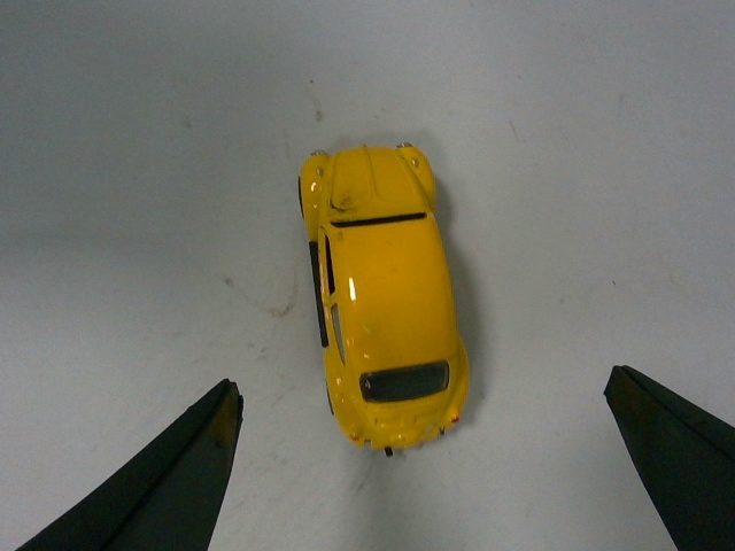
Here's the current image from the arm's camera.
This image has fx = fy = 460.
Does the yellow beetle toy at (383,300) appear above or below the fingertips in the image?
Above
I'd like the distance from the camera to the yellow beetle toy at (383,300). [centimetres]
13.1 cm
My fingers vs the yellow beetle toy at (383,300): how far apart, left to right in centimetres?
Left by 0.4 cm
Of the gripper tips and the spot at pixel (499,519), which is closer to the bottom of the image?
The spot at pixel (499,519)
